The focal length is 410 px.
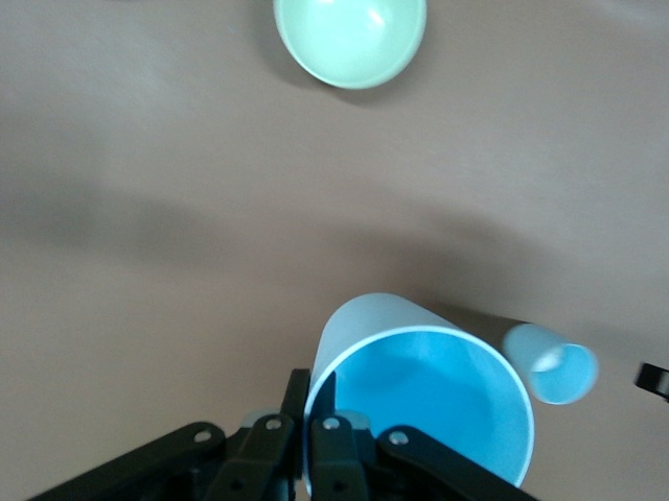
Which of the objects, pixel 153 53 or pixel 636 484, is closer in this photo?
pixel 153 53

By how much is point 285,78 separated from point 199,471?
0.399 m

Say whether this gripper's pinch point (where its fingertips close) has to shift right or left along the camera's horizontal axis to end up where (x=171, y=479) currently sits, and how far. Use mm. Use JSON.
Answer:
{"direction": "left", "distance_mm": 31}

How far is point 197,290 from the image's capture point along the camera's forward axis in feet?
1.537

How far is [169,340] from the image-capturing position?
1.575ft

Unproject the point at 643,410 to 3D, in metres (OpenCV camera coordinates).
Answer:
(0.443, 0.226, 0.583)

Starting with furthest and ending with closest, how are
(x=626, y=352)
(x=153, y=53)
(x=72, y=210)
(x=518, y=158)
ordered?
(x=626, y=352)
(x=518, y=158)
(x=72, y=210)
(x=153, y=53)

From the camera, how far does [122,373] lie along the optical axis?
0.484m

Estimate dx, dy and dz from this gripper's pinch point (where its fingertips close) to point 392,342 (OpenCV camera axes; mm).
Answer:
(40, -15, 54)

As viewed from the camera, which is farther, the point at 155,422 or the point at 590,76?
the point at 155,422

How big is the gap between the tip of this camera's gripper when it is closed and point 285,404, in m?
0.034

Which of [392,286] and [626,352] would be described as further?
[626,352]

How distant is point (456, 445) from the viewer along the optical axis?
168mm

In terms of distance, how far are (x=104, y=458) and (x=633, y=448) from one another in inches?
29.29

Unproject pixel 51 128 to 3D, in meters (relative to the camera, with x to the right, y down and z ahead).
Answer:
(-0.293, -0.129, 0.411)

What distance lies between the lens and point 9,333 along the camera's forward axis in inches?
18.01

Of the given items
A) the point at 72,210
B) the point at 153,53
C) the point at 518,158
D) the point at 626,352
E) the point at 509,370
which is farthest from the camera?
the point at 626,352

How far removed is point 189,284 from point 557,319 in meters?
0.467

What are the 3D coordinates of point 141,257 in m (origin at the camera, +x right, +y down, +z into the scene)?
(-0.220, 0.003, 0.452)

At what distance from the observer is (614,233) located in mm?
507

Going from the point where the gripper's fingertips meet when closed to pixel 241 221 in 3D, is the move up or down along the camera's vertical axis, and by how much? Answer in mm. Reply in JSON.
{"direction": "up", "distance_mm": 100}

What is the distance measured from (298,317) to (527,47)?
40.0cm

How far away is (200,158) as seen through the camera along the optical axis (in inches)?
17.05

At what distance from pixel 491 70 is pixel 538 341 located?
1.032ft

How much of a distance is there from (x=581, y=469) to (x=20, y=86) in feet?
2.818

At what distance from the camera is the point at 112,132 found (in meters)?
0.417

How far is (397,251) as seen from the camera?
483mm
